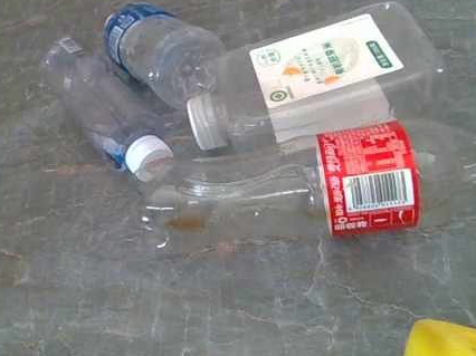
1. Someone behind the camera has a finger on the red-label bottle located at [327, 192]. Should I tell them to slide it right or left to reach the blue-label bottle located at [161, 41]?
left
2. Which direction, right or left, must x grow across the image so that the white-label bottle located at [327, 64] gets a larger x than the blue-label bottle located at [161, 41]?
right
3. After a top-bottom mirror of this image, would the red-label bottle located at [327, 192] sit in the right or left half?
right
